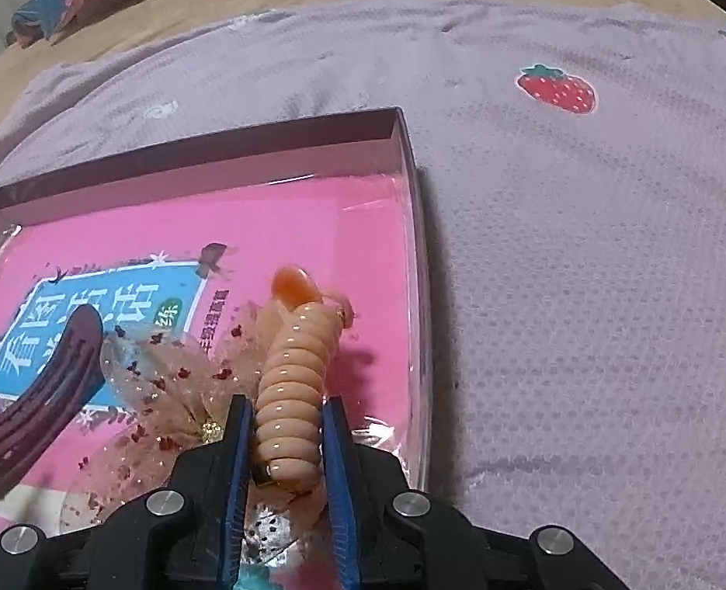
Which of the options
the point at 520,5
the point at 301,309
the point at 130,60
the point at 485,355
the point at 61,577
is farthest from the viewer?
the point at 130,60

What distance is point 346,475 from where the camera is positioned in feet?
0.287

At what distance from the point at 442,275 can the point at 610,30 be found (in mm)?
361

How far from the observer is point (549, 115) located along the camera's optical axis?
271mm

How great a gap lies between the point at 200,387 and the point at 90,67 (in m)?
0.543

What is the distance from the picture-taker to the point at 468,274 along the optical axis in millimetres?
199

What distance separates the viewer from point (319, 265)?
216mm

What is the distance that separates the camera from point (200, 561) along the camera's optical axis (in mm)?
63

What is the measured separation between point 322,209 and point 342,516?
0.608ft

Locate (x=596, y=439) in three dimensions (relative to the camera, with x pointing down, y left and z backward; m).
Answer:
(0.048, -0.081, -0.143)

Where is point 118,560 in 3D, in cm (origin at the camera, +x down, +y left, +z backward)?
(4.0, 3.4, -5.5)

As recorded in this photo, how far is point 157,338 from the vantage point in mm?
163

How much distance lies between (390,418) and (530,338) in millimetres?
61

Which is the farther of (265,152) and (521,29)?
(521,29)

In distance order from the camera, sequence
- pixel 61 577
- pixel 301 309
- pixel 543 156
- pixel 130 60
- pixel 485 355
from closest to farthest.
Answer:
pixel 61 577
pixel 301 309
pixel 485 355
pixel 543 156
pixel 130 60

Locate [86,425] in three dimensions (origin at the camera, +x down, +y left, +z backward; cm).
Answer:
(5.6, 11.5, -17.1)

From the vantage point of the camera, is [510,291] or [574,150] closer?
[510,291]

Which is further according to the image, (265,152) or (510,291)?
(265,152)

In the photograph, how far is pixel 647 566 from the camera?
0.364 feet

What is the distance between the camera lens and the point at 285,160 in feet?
0.835

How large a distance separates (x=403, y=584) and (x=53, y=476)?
16.4 centimetres

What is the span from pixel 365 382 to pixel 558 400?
0.232 ft

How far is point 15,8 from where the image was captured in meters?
1.736
